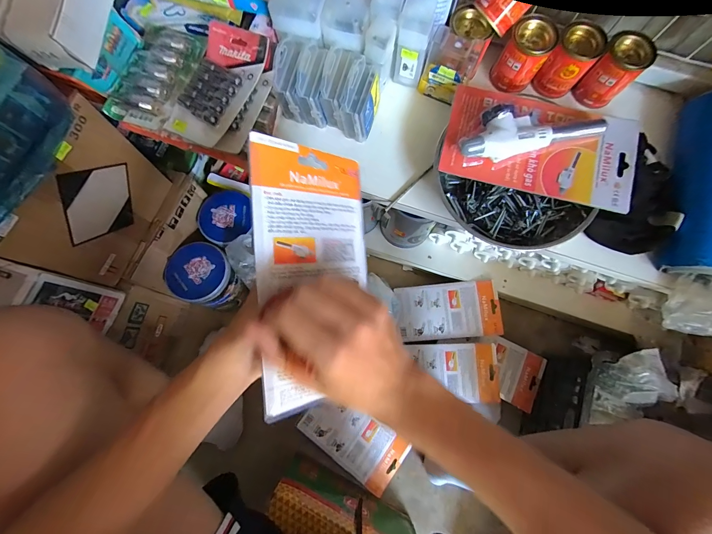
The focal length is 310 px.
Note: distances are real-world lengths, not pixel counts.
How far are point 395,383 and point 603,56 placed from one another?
460 millimetres

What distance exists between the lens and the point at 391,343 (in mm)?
233

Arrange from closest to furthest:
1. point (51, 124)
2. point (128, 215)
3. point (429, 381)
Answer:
1. point (429, 381)
2. point (51, 124)
3. point (128, 215)

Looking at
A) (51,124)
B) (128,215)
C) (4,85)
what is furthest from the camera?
(128,215)

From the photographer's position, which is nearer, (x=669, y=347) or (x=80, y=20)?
(x=80, y=20)

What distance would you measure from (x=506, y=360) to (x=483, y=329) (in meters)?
0.084

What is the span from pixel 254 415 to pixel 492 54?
0.765m

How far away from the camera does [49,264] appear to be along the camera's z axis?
39.9 centimetres

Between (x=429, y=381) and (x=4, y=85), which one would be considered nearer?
(x=429, y=381)

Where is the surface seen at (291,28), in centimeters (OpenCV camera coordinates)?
(-7.7, -28.6, 36.9)

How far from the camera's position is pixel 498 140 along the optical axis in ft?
1.139

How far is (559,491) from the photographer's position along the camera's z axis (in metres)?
0.214

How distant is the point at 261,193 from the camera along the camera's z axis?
243 mm

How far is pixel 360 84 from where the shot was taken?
1.237ft

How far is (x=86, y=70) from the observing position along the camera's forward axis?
0.342m

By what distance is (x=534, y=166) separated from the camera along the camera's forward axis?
372mm

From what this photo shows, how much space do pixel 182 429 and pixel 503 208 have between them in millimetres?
398

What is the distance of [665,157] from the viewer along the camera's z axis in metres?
0.404

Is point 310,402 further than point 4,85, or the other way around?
point 4,85

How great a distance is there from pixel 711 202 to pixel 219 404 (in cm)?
57.8

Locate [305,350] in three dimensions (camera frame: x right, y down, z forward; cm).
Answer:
(-3.3, 5.4, 20.0)

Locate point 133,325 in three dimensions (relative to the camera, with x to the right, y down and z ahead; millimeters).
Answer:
(-394, 104, 546)

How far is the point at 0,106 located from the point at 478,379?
0.793 m
